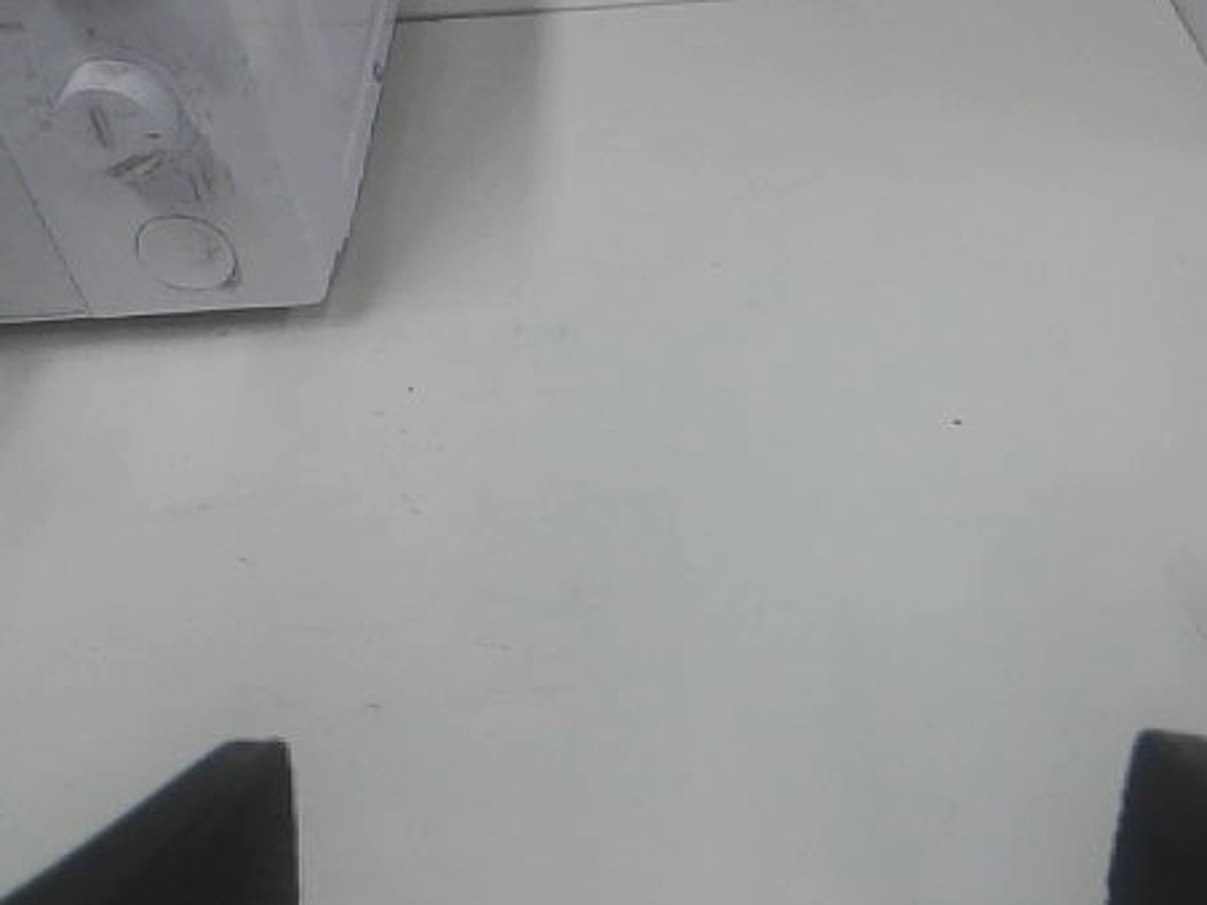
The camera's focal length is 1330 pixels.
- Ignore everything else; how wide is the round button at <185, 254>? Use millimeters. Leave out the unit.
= 35
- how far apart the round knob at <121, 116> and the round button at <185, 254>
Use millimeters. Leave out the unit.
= 72
